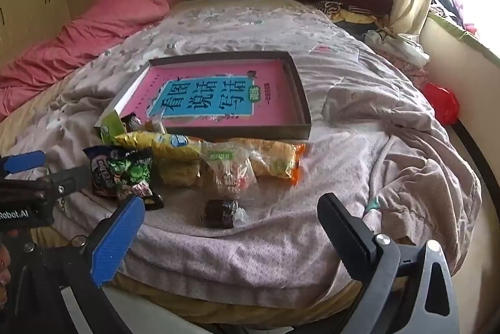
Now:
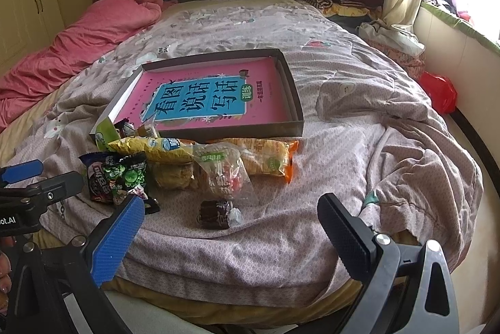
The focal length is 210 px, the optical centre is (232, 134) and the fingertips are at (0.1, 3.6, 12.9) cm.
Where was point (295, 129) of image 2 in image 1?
[302, 133]
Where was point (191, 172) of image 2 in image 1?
[197, 170]
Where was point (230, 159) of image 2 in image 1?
[238, 159]
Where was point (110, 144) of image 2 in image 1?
[117, 138]
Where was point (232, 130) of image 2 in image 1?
[239, 130]
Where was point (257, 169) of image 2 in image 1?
[264, 170]
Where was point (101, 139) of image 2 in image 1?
[106, 133]
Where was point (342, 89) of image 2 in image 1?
[349, 95]
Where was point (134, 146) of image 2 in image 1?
[141, 141]
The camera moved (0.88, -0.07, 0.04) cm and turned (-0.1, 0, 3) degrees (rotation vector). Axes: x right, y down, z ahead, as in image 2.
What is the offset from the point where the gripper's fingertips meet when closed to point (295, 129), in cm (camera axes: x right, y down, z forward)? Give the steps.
In image 1: (302, 133)
Lens distortion: small
Corrected for the turn = (302, 133) rotated by (0.1, 0, -3) degrees = (302, 129)
Shift in x = 302 - 295 = 7 px, too small to triangulate
Depth by eye ≈ 23.5 cm
Right of the camera ≈ 7.4 cm
Down from the camera ≈ -0.6 cm
Offset = (right, down, depth) - fingertips = (7.4, -0.6, 23.5) - (0.1, 3.6, 12.9) = (7.3, -4.2, 10.6) cm
Between the fingers? no
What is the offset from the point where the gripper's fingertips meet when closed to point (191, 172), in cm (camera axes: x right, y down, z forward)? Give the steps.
In image 1: (197, 170)
Lens distortion: small
Corrected for the turn = (197, 170) rotated by (0.1, 0, -3) degrees = (199, 171)
Shift in x = 199 - 191 = 8 px, too small to triangulate
Depth by eye ≈ 22.1 cm
Right of the camera = (x - centre x) · depth / focal length = (191 - 232) · 22.1 / 210 = -4.3 cm
Down from the camera = (y - centre y) · depth / focal length = (172 - 134) · 22.1 / 210 = 4.0 cm
Offset = (right, down, depth) - fingertips = (-4.3, 4.0, 22.1) - (0.1, 3.6, 12.9) = (-4.4, 0.4, 9.2) cm
Between the fingers? no
